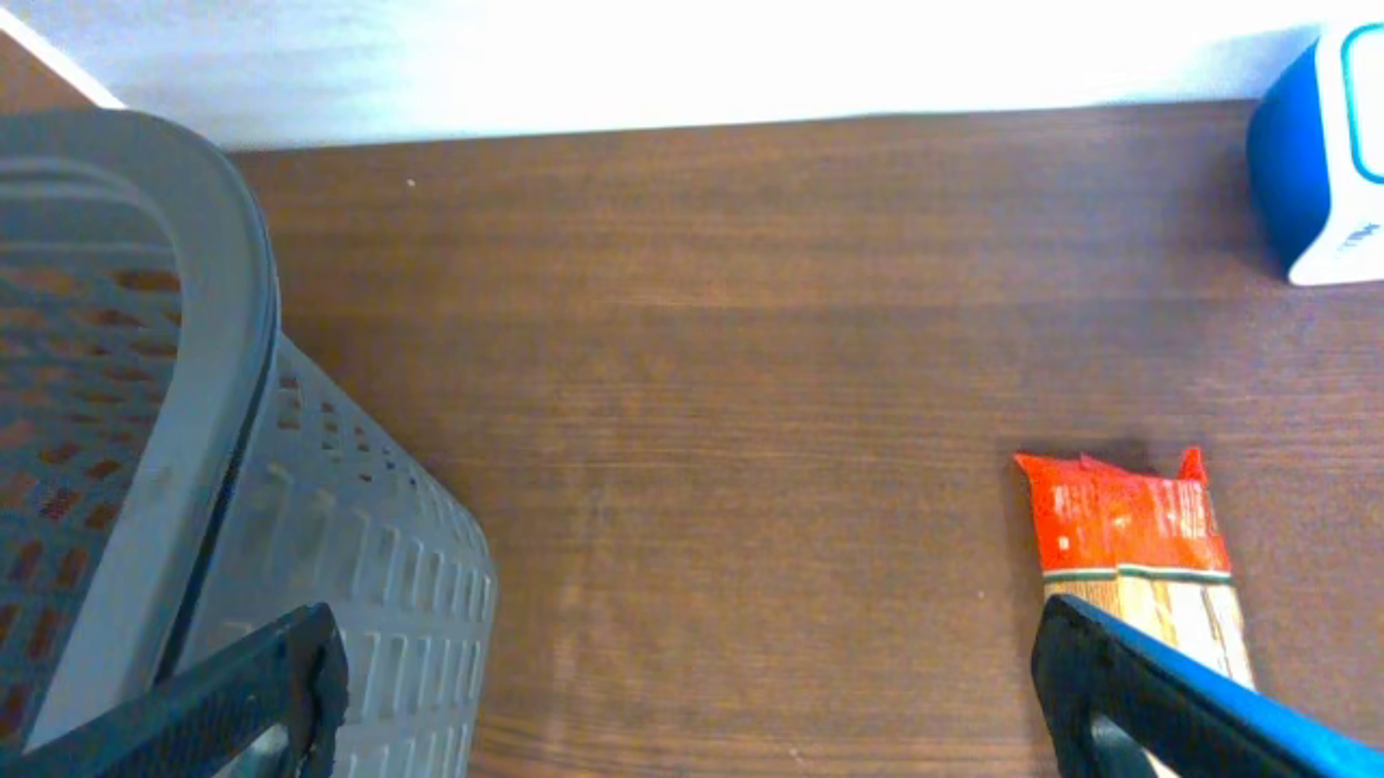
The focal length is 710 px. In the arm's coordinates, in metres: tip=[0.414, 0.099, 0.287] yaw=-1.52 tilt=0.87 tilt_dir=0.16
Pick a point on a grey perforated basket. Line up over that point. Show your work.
Grey perforated basket: at (219, 504)
Spot straight below the gripper: (764, 680)
Offset right in the picture ≈ -0.100 m
Offset up in the picture ≈ 0.027 m
Picture right, in the arm's axes = (cos(yaw), sin(yaw)) = (cos(-1.52), sin(-1.52)) = (0.051, -0.999)
Picture up, in the arm's axes = (-sin(yaw), cos(yaw)) = (0.999, 0.051)
Move = offset right × picture right + offset up × picture up = -0.100 × (0.051, -0.999) + 0.027 × (0.999, 0.051) = (0.022, 0.101) m
Goal = tip + move = (0.414, 0.099) + (0.022, 0.101) = (0.436, 0.200) m
Distance to move = √(0.022² + 0.101²) = 0.103 m
Already lined up (within 0.02 m)? 0.103 ≥ 0.02, so no
